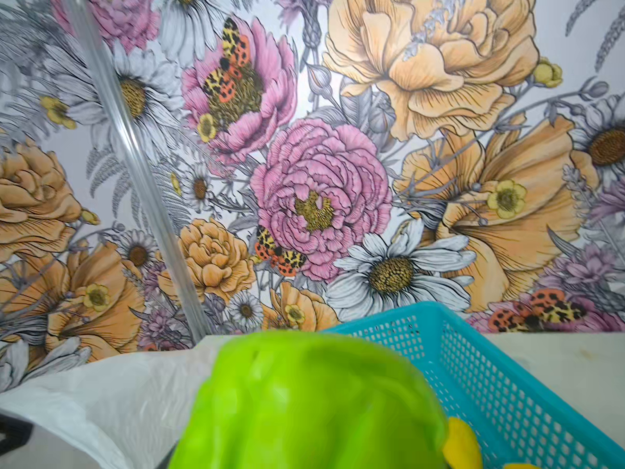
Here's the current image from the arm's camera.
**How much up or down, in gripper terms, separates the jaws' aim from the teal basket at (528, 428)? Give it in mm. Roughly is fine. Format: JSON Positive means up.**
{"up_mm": -215}

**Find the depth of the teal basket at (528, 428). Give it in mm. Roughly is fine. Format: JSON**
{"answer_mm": 297}

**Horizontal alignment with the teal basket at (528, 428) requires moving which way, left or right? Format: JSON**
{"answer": "right"}

